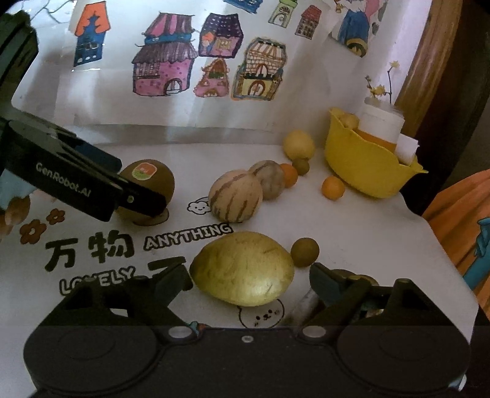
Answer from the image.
A list sorted from nearest to farthest from the camera puts the golden-yellow fruit at (245, 268) before the striped melon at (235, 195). Is that order correct or wrong?
(a) wrong
(b) correct
(b)

A rangefinder aimed at the golden-yellow fruit at (245, 268) accidentally measured the striped melon instead. Is the resulting reading for the golden-yellow fruit at (245, 268) too high or too low?
(a) too low
(b) too high
(b)

With y growing downward, would a filter keeping objects whose y is smaller than the y of the golden-yellow fruit at (245, 268) keep the striped melon?
(a) no
(b) yes
(b)

